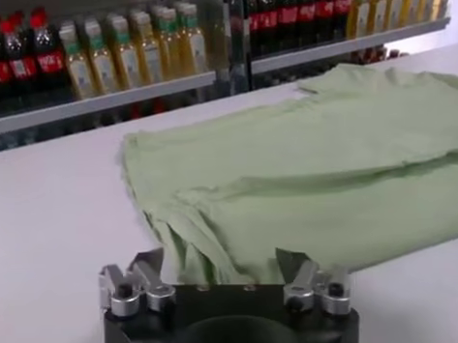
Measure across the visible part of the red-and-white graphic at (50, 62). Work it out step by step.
Actual size: about 6.5 cm
Edge pixels: (40, 65), (63, 59)
Size in pixels = sqrt((63 - 40)^2 + (65 - 59)^2) = 24 px
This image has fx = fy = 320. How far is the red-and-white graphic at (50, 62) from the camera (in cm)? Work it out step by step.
Distance = focal length * actual size / size in pixels = 320 * 6.5 / 24 = 86.7 cm
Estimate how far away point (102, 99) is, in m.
0.93
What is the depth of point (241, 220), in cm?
30.3
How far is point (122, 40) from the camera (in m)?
0.91
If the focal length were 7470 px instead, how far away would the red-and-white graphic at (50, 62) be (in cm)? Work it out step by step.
Distance = focal length * actual size / size in pixels = 7470 * 6.5 / 24 = 2023.1 cm
